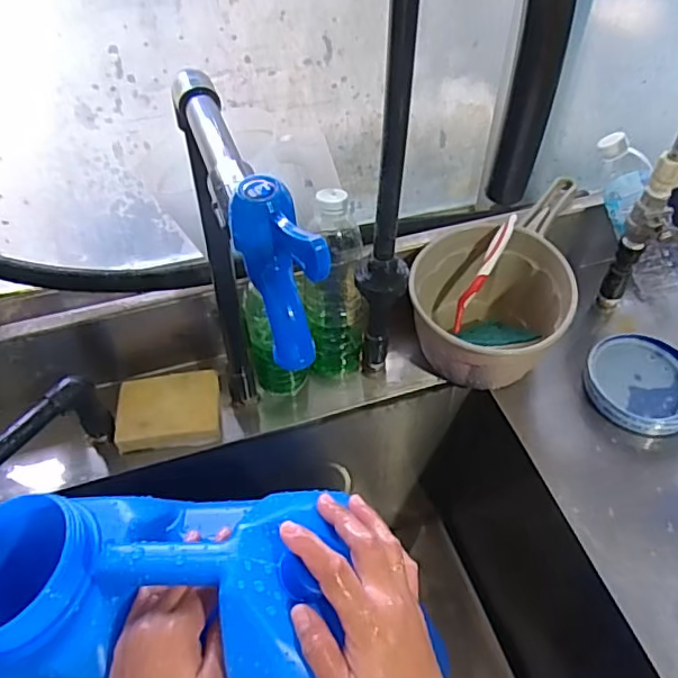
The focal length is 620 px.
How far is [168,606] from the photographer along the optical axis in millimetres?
434

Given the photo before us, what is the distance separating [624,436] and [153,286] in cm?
51.6

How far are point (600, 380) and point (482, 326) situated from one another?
0.455 feet

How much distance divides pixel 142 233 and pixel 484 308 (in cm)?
42.1

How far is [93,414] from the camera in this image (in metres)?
0.625

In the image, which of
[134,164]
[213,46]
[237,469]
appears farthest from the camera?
[237,469]

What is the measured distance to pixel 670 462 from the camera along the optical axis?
2.068 feet

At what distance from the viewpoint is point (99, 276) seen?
2.033 ft

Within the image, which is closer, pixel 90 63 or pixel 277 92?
pixel 90 63

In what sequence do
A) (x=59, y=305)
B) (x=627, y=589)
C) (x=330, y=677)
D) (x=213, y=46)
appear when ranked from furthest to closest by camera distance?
(x=59, y=305) → (x=213, y=46) → (x=627, y=589) → (x=330, y=677)

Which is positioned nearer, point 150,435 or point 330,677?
point 330,677

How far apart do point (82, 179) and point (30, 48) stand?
0.139m

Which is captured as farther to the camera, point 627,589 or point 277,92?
point 277,92

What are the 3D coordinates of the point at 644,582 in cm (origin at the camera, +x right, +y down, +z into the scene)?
(27.2, 21.7, 55.3)

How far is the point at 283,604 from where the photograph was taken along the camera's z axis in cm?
40.4

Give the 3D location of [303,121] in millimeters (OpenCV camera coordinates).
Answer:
(-40, -244, 699)

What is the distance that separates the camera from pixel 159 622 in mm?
420

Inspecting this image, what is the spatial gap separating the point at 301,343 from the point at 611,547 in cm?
42.9

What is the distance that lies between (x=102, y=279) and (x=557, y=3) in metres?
0.504

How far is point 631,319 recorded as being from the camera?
780 millimetres

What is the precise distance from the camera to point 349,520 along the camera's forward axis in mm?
432

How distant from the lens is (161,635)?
413mm

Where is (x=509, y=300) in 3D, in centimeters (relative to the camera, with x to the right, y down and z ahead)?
(20.5, -4.6, 74.3)
